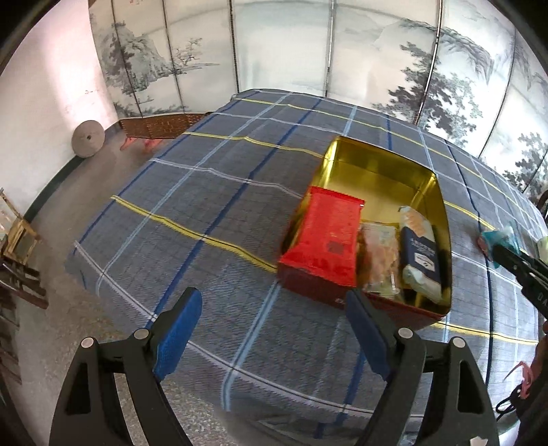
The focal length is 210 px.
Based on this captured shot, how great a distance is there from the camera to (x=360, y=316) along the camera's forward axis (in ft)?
0.288

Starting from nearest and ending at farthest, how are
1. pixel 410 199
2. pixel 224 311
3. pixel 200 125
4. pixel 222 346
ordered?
pixel 222 346, pixel 224 311, pixel 410 199, pixel 200 125

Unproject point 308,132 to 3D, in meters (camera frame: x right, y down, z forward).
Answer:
(0.073, -0.206, 0.394)

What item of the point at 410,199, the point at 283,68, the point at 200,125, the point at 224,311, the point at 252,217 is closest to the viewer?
the point at 224,311

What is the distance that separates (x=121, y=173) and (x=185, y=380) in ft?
6.200

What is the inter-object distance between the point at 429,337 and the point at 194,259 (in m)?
0.278

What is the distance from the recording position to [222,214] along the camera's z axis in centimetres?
26.2

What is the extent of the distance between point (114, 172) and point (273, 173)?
1892 millimetres

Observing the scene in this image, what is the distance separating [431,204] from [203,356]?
13.68 inches

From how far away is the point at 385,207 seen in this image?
0.891 feet

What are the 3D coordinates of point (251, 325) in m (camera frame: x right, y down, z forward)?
(-0.019, 0.084, 0.179)

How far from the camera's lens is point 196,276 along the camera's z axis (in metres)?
0.210

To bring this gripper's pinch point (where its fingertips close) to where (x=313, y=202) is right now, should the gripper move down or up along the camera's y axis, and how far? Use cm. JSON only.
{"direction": "up", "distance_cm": 6.5}

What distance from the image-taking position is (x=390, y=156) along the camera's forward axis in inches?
10.89

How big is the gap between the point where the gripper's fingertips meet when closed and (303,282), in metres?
0.052

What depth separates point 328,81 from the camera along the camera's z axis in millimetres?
846

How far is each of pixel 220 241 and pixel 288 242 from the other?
0.307 ft

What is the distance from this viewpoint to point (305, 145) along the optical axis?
360mm

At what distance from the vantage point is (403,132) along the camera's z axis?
433 millimetres

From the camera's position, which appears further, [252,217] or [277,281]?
[252,217]

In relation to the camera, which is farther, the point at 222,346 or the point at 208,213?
the point at 208,213

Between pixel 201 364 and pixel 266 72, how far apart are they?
1221 mm

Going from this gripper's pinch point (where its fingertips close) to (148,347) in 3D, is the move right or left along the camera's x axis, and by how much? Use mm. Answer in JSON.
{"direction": "left", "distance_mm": 48}

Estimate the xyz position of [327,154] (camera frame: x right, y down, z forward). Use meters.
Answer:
(0.075, -0.108, 0.269)

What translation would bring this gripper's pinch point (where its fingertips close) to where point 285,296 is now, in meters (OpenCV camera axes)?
(0.013, 0.027, 0.070)

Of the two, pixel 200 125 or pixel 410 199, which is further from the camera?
pixel 200 125

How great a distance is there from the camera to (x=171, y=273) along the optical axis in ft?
0.699
